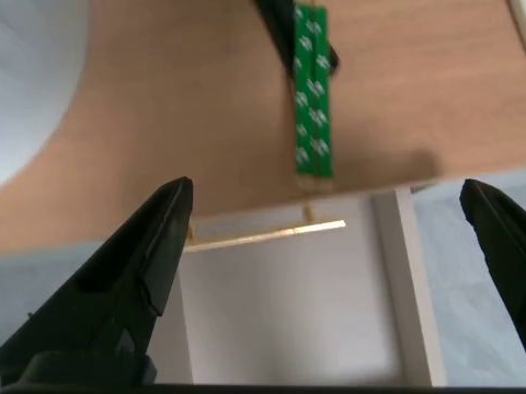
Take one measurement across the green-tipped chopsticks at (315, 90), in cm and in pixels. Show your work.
Physical span ≈ 1.5 cm
Edges: (295, 90), (329, 90)
Span in pixels = 329 - 295 = 34 px
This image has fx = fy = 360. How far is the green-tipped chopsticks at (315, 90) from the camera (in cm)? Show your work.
Depth = focal length * physical span / span in pixels = 360 * 1.5 / 34 = 15.9 cm
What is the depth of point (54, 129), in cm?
15.5
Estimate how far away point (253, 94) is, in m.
0.156
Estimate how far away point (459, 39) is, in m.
0.156
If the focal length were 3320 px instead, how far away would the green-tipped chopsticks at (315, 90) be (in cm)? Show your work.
Depth = focal length * physical span / span in pixels = 3320 * 1.5 / 34 = 146.5 cm
